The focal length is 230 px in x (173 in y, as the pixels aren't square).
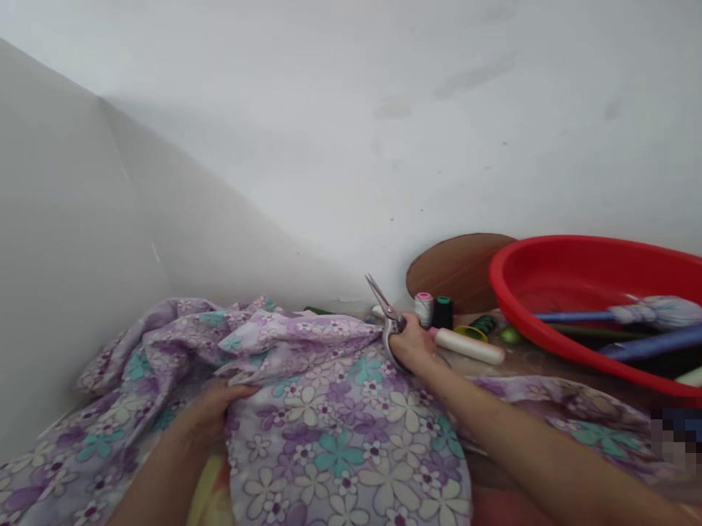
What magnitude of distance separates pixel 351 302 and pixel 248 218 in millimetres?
434

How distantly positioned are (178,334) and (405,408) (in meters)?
0.403

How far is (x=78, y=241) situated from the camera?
73.6cm

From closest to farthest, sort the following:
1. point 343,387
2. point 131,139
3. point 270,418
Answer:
point 270,418 < point 343,387 < point 131,139

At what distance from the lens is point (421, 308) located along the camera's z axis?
22.68 inches

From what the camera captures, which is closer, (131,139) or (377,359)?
(377,359)

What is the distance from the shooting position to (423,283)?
59.9 centimetres

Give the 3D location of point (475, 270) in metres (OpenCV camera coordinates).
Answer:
(0.287, 0.024, 0.604)

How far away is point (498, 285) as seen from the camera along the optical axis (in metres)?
0.455

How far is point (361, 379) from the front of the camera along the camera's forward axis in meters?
0.359

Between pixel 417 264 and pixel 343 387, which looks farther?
pixel 417 264

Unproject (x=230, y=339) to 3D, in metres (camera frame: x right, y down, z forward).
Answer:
(-0.185, 0.158, 0.327)

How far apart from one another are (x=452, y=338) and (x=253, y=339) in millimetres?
391

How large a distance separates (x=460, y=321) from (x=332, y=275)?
1.118ft

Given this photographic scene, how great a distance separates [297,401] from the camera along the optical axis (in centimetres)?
31.7

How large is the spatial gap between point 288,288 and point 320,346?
0.314 metres

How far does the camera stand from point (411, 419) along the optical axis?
0.319 metres

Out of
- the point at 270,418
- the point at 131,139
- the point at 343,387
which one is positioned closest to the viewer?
the point at 270,418

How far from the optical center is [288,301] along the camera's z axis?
702 millimetres

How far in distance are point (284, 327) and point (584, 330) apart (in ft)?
1.718

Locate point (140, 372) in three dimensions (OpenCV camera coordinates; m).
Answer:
(-0.355, 0.248, 0.335)

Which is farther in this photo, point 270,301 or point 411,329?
point 270,301

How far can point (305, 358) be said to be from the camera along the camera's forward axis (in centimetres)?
39.2
